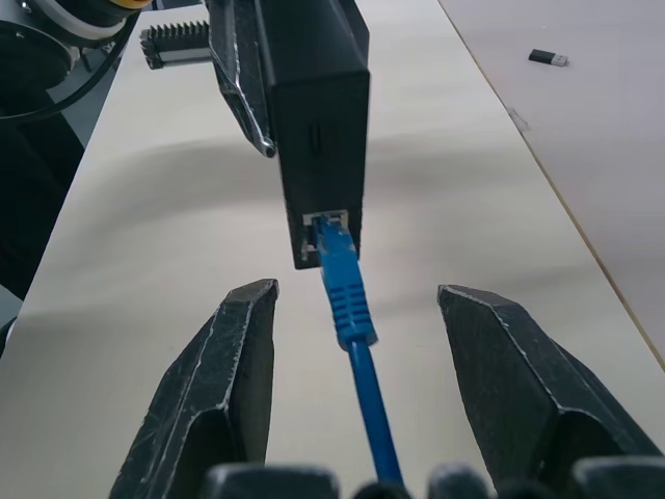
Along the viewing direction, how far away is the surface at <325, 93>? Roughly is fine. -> It's 8 centimeters away.
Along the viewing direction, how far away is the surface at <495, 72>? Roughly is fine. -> It's 39 centimeters away.
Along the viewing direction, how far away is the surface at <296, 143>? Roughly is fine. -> It's 9 centimeters away.
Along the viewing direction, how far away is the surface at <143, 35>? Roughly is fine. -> It's 15 centimeters away.
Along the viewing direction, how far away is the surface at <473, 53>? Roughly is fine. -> It's 41 centimeters away.
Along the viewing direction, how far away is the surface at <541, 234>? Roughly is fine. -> It's 27 centimeters away.
